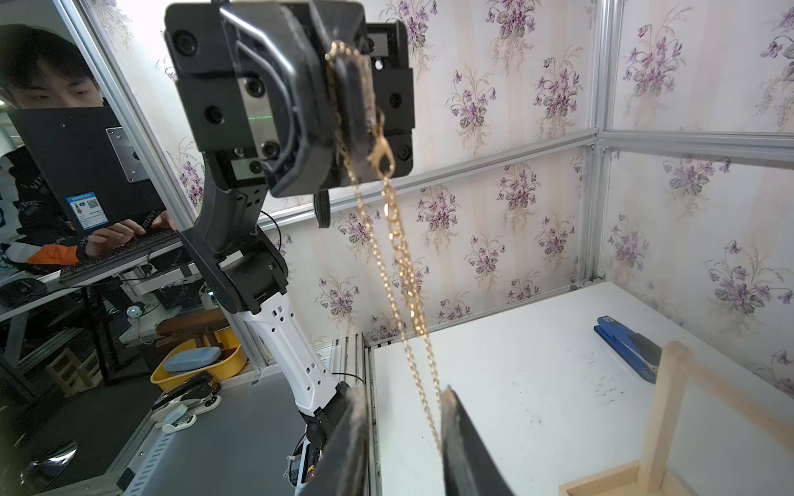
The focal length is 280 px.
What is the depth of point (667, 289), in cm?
64.9
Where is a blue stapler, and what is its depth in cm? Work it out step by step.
Pixel: (638, 350)
Opposite edges: (621, 356), (642, 335)
Span in the image = sqrt((642 - 621)^2 + (356 - 335)^2) = 30 px
Physical span: about 5.7 cm
Distance = focal length * physical span / span in the image = 280 * 5.7 / 30 = 53.2 cm
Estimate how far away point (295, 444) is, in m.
0.572
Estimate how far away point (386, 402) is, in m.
0.615
